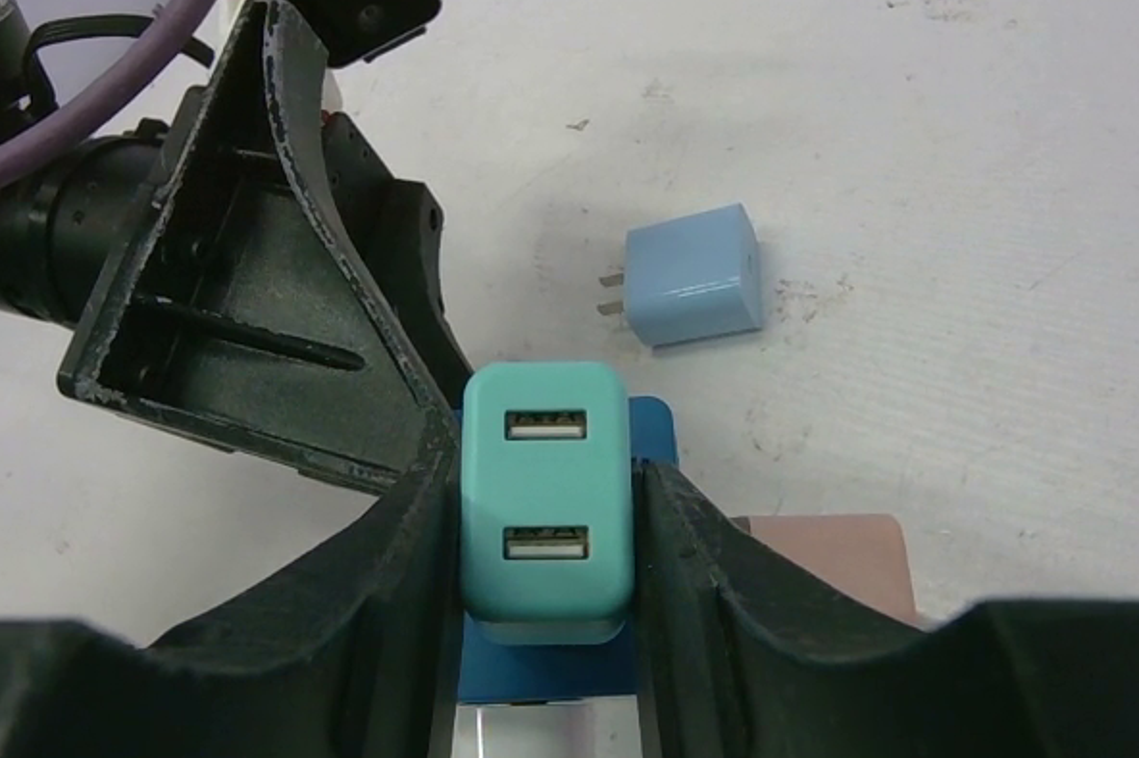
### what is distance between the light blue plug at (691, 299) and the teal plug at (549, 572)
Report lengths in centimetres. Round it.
Estimated: 17 centimetres.

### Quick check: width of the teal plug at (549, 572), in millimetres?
Maybe 25 millimetres.

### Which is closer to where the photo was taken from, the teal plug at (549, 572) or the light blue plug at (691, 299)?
The teal plug is closer to the camera.

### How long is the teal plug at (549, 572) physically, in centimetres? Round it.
I'd put the teal plug at (549, 572) at 4 centimetres.

